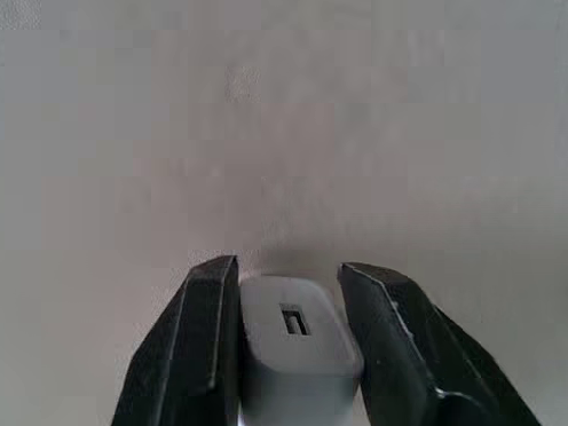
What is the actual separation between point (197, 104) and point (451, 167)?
0.065 meters

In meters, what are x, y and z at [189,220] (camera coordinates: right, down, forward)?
(-0.023, 0.002, 0.111)

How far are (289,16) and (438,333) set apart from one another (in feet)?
0.238

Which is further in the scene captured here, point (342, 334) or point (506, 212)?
point (506, 212)

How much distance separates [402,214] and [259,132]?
0.141ft

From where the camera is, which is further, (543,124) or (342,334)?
(543,124)

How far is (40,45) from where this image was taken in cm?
9.4

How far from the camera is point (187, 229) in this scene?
0.367 feet

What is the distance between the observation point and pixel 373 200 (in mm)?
117

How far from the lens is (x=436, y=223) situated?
0.121 meters

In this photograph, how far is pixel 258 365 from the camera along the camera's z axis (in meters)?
0.077

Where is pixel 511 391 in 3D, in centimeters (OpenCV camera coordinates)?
(3.2, 2.5, 6.5)

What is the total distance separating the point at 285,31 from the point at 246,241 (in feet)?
0.165

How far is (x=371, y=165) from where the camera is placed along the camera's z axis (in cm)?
11.4

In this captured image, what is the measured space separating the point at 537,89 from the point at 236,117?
0.242ft

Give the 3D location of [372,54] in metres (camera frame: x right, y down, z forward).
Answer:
(0.020, -0.036, 0.106)

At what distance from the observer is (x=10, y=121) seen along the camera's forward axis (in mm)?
98

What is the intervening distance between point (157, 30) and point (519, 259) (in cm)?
11.0

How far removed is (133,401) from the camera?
59 millimetres

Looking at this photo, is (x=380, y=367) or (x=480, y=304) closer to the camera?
(x=380, y=367)

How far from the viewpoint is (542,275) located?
0.425 ft
